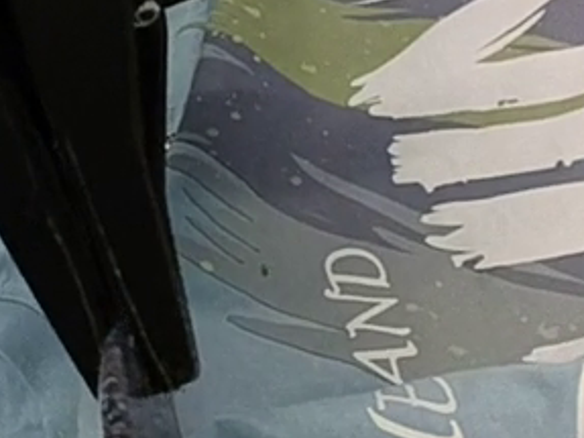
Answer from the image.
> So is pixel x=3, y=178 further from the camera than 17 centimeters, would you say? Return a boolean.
false
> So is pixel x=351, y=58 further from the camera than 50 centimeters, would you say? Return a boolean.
false
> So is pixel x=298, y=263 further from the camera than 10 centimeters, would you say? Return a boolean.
true
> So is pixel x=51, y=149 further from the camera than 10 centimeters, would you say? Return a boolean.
false
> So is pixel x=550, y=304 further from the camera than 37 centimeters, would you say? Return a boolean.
false
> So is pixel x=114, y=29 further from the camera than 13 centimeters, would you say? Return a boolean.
false
